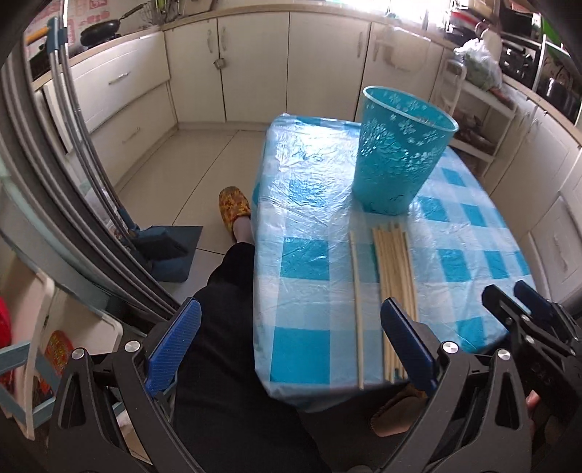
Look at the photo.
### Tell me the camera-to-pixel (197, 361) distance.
0.208m

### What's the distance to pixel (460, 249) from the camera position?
0.274m

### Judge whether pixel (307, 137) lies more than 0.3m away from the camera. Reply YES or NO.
YES

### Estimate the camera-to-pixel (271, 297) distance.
0.226m

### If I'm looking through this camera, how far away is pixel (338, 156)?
0.388m

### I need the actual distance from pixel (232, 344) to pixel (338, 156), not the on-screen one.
0.349m

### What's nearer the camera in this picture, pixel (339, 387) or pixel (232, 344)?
Pixel (339, 387)

